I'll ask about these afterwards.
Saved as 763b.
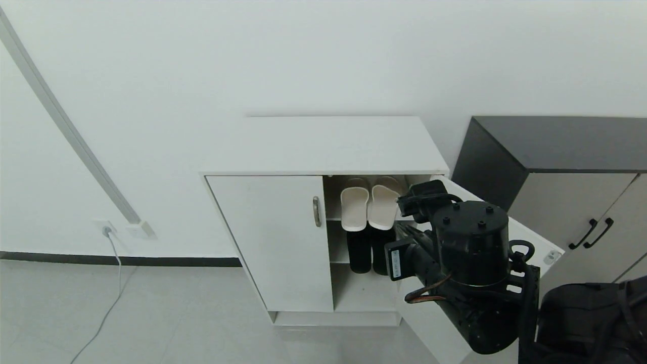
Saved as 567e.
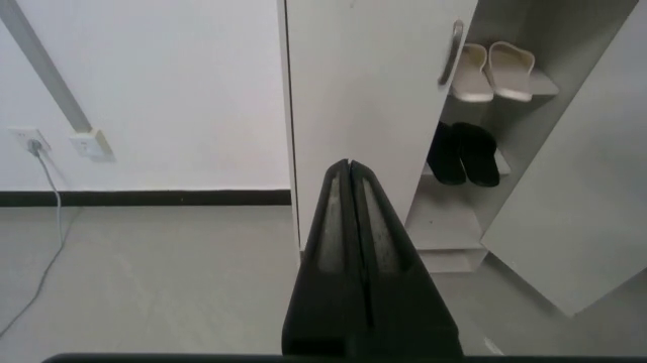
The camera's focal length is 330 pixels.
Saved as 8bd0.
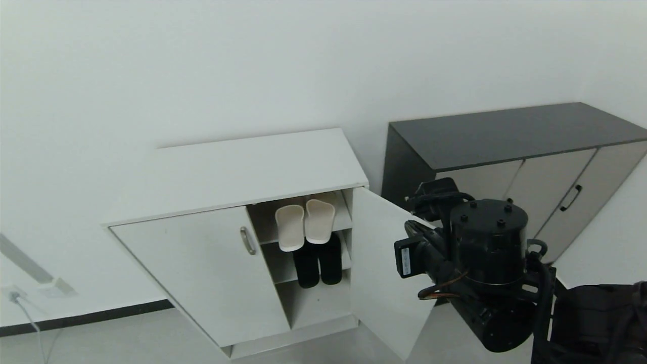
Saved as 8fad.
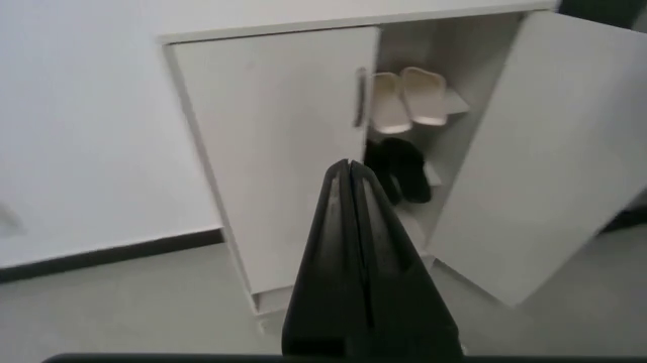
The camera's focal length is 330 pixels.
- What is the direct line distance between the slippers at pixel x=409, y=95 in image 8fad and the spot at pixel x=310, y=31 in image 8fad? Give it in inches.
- 10.7 inches
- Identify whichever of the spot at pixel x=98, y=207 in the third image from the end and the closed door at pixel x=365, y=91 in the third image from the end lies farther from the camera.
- the spot at pixel x=98, y=207 in the third image from the end
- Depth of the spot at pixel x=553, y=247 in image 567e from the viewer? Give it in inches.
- 25.2 inches
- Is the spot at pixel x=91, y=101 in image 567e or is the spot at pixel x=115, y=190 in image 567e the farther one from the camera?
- the spot at pixel x=115, y=190 in image 567e
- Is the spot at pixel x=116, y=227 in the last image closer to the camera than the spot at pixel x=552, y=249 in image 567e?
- no
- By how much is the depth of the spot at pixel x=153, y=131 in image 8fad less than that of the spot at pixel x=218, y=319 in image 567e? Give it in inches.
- 4.1 inches
